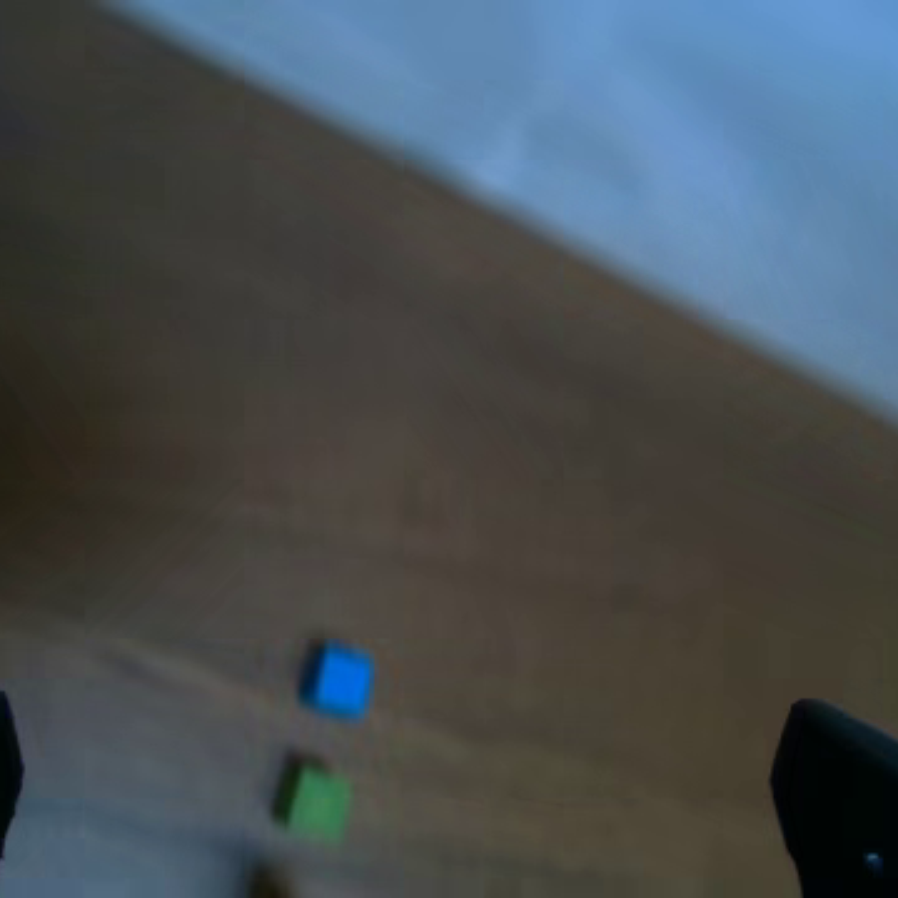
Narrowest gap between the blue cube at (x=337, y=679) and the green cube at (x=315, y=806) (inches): 1
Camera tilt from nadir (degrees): 38
